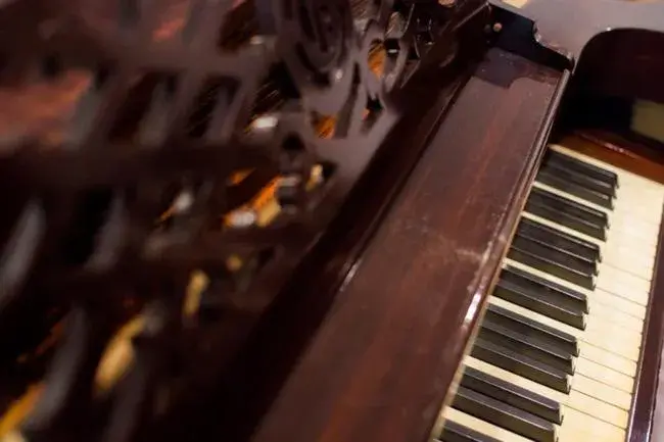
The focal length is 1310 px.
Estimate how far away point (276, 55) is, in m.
0.823
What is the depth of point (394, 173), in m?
1.043
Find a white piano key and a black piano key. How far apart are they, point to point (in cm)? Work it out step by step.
White piano key: at (568, 401), depth: about 109.6 cm
Black piano key: at (512, 394), depth: about 106.3 cm
Difference in the image plane: about 5.3 cm
Depth difference = 109.6 - 106.3 = 3.3 cm
Total distance = sqrt(difference in the image plane^2 + depth difference^2) = sqrt(5.3^2 + 3.3^2) = 6.2 cm
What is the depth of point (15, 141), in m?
0.676
